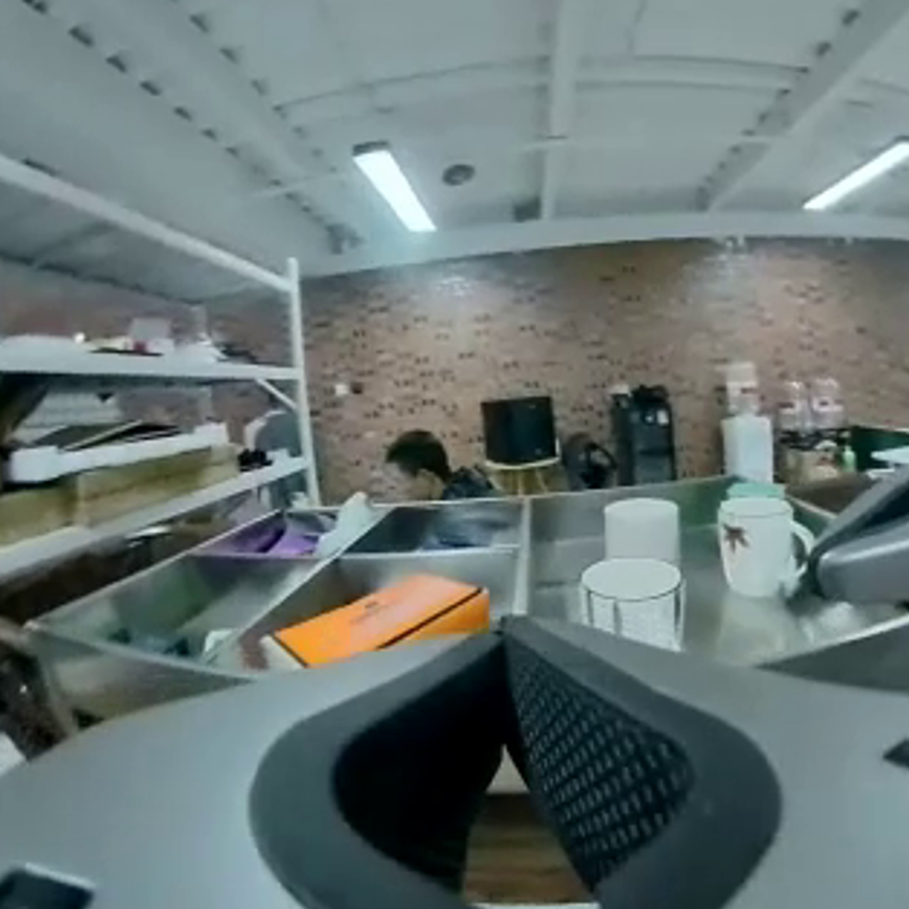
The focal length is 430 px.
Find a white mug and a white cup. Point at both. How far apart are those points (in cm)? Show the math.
White mug: pixel (762, 537), depth ≈ 38.5 cm
White cup: pixel (641, 525), depth ≈ 43.7 cm
Gap in the image plane ≈ 11.3 cm
Depth gap = 43.7 - 38.5 = 5.2 cm
Distance = √(gap in the image plane² + depth gap²) = √(11.3² + 5.2²) = 12.4 cm
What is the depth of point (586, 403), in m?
3.55
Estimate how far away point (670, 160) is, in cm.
293.3
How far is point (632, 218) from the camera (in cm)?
353.1
